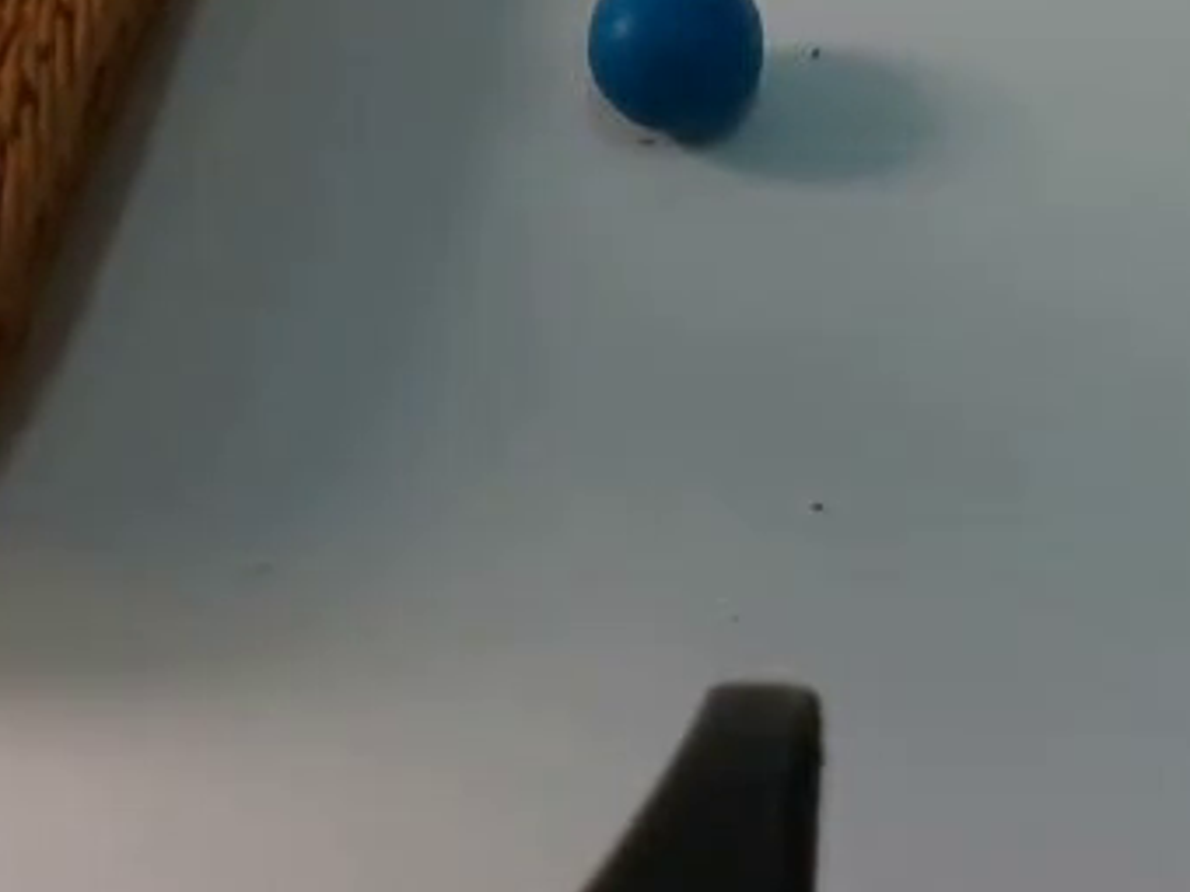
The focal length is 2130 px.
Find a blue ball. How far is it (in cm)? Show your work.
Position in the image: (677, 40)
Opposite edges: (592, 13), (756, 74)
Span in pixels = √((756 − 592)² + (74 − 13)²) = 175 px
Actual span ≈ 4.1 cm
Distance from the camera = focal length × actual span ÷ span in pixels = 2130 × 4.1 ÷ 175 = 49.9 cm
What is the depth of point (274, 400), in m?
0.48
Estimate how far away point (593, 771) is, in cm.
41.6
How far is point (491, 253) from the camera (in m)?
0.51
